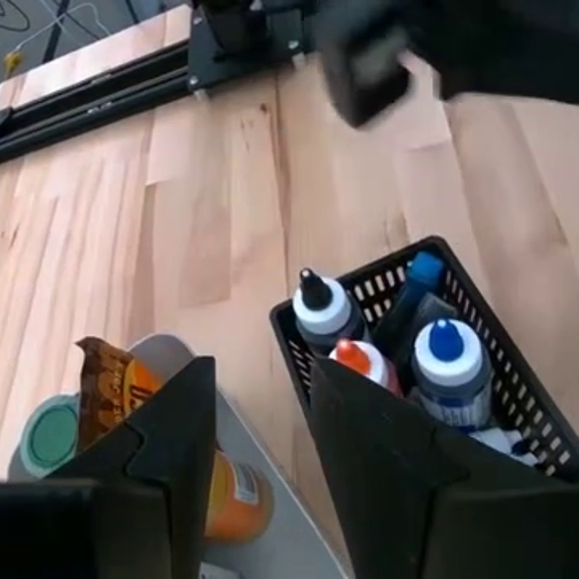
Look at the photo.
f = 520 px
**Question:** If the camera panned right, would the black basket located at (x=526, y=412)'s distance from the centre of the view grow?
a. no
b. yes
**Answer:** a. no

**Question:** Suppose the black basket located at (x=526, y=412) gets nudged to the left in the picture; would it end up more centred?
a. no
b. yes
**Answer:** b. yes

